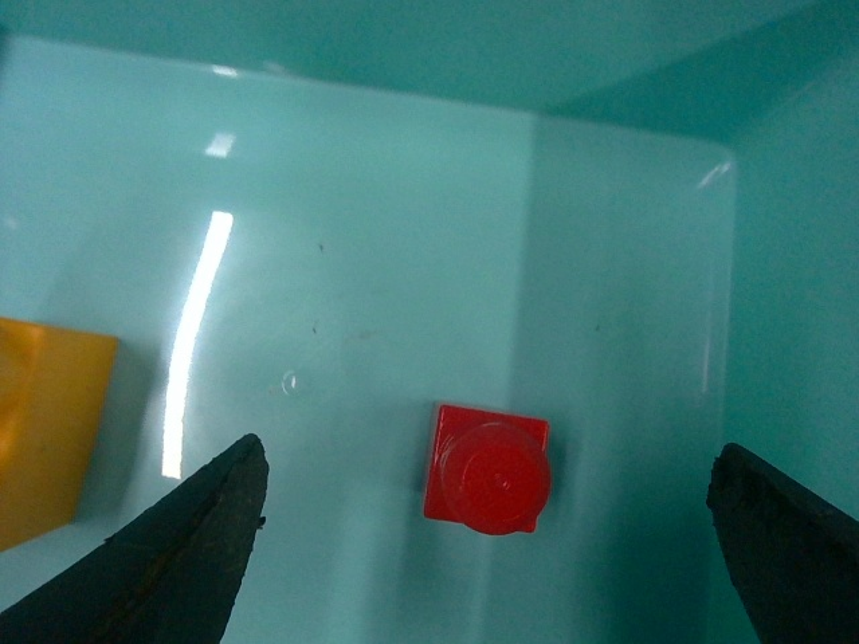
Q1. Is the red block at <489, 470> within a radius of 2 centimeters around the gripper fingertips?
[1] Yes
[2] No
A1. [2] No

